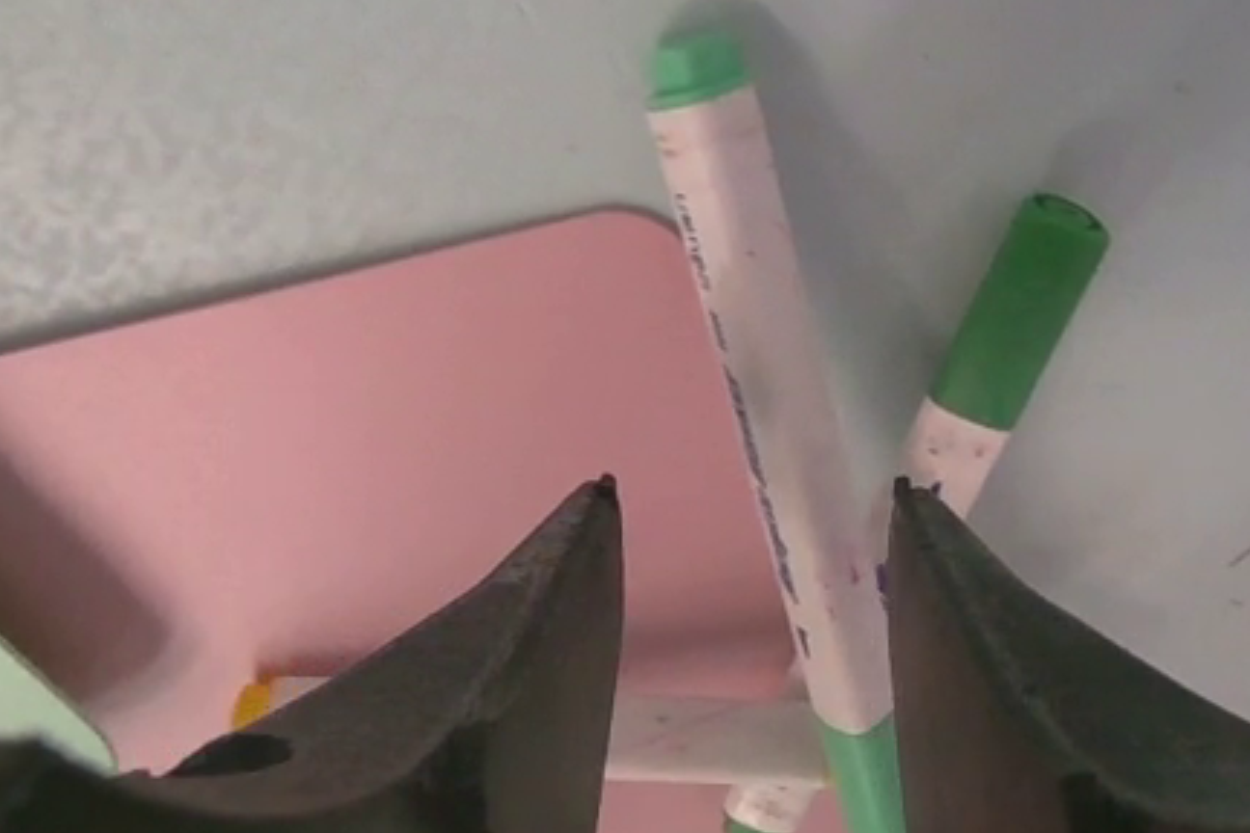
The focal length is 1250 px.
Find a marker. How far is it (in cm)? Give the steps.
Pixel: (707, 117)
Edges: (750, 482), (842, 457)
Size in the image = √((842 − 750)² + (482 − 457)²) = 95 px
True size ≈ 1.2 cm
Depth = focal length × true size / size in the image = 1250 × 1.2 / 95 = 15.8 cm
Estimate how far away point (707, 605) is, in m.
0.20
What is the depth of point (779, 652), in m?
0.20
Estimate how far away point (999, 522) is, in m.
0.19
